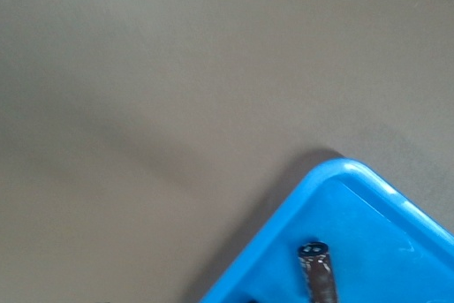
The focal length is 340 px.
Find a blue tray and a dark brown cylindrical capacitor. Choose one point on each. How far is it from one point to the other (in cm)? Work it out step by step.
Blue tray: at (403, 271), depth ≈ 33.6 cm
Dark brown cylindrical capacitor: at (313, 255), depth ≈ 30.9 cm
Gap in the image plane ≈ 9.8 cm
Depth gap = 33.6 - 30.9 = 2.7 cm
Distance = √(gap in the image plane² + depth gap²) = √(9.8² + 2.7²) = 10.2 cm
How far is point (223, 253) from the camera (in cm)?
34.3
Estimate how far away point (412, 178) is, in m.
0.318
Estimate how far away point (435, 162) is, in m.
0.314
